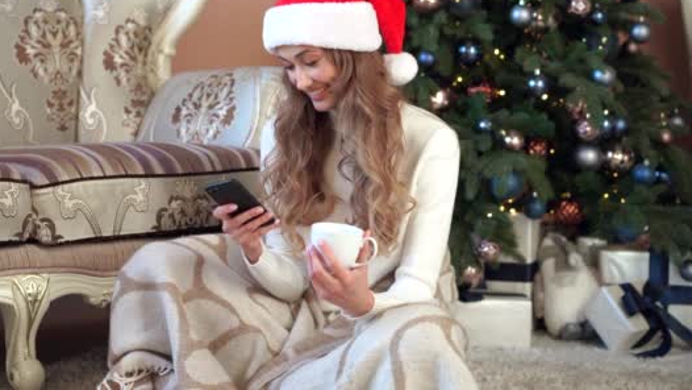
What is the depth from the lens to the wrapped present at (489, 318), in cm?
229.9
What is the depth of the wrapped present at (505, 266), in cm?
241.0
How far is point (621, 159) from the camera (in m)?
2.42
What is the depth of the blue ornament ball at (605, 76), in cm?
234.8
